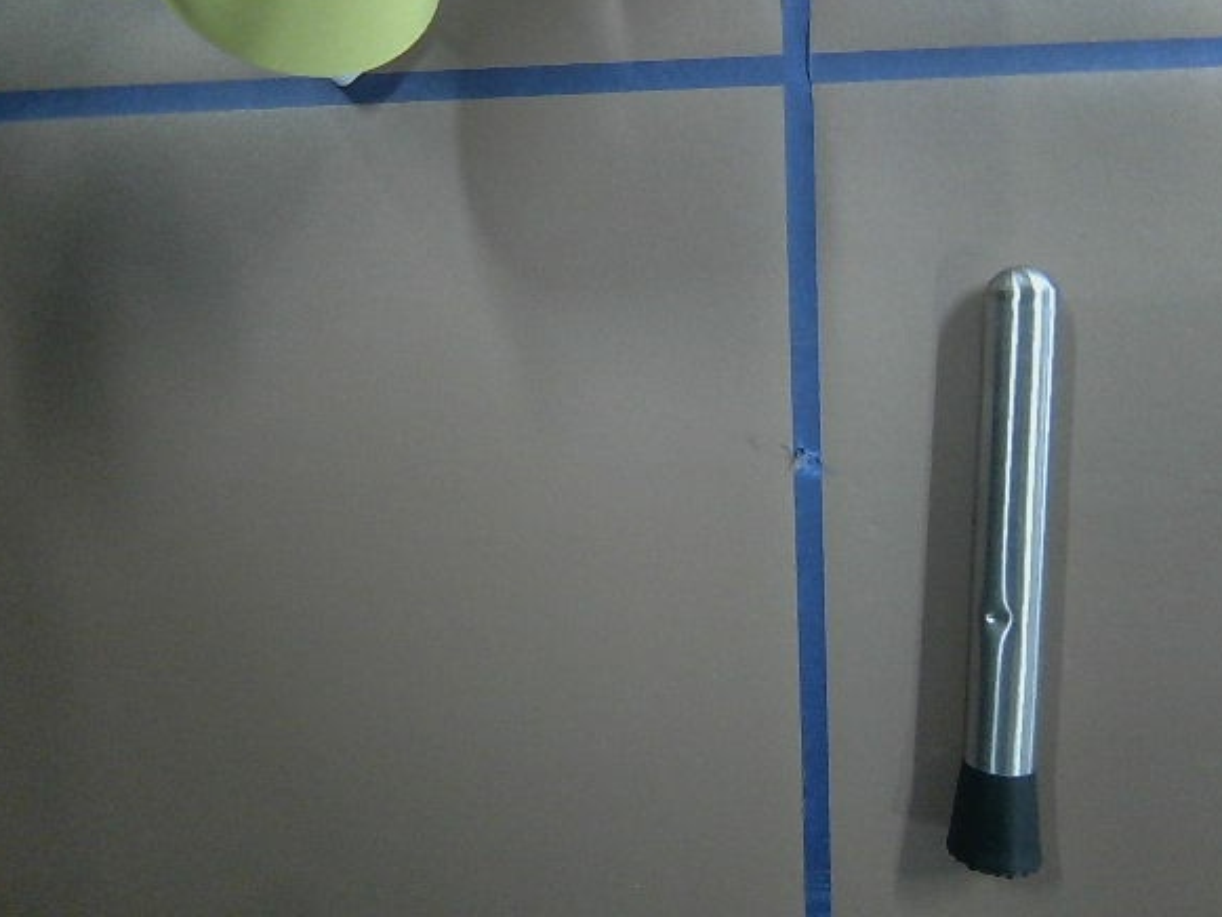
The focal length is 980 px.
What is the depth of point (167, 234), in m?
0.335
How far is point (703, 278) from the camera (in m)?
0.338
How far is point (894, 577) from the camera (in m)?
0.351
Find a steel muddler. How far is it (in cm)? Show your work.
Location: (1008, 581)
Opposite edges: (993, 875), (1011, 270)
Apparent size = sqrt((1011 - 993)^2 + (875 - 270)^2) = 605 px
Actual size ≈ 21.2 cm
Distance = focal length * actual size / apparent size = 980 * 21.2 / 605 = 34.3 cm
